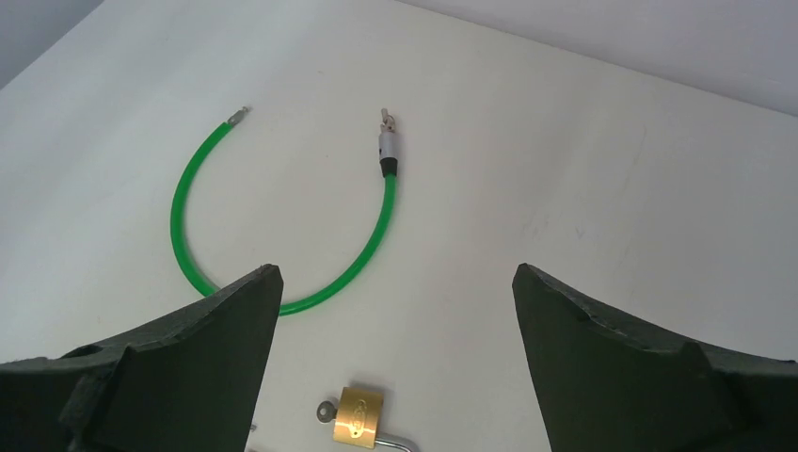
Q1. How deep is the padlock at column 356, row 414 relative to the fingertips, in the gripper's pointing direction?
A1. 0.018 metres

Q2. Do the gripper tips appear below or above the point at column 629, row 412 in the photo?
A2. above

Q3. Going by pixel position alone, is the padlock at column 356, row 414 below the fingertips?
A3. yes

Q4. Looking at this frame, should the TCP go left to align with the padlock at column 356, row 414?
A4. yes

